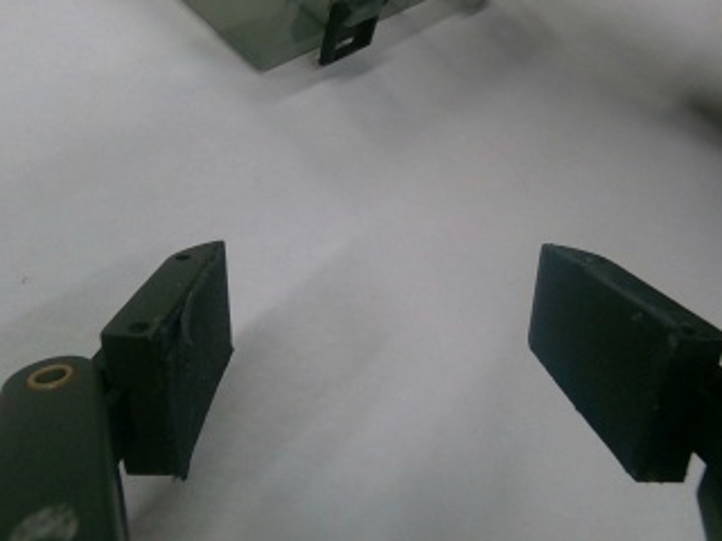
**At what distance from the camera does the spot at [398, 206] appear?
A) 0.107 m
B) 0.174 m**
B

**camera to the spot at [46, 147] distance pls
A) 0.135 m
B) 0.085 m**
A

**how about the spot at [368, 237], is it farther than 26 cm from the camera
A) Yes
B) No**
B

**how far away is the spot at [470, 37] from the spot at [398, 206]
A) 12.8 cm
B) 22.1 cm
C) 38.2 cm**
A

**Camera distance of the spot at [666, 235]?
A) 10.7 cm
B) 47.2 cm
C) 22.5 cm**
C

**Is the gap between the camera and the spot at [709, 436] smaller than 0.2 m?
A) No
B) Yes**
B

